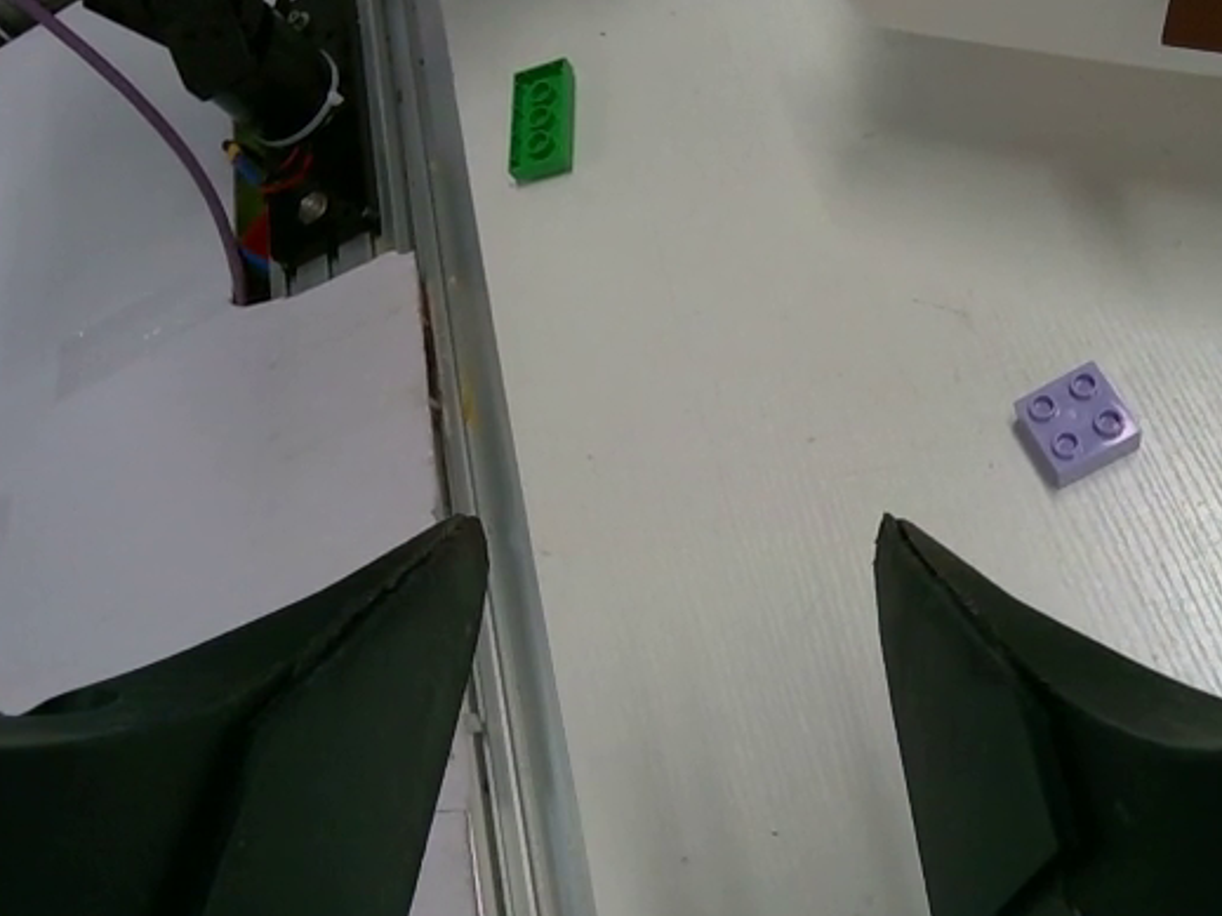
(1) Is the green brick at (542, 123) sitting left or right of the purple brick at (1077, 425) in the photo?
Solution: Left
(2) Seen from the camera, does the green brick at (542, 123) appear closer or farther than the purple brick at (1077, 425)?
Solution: Farther
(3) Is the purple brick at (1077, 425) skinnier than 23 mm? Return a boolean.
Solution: False
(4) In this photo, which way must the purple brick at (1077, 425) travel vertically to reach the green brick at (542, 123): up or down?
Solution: Up
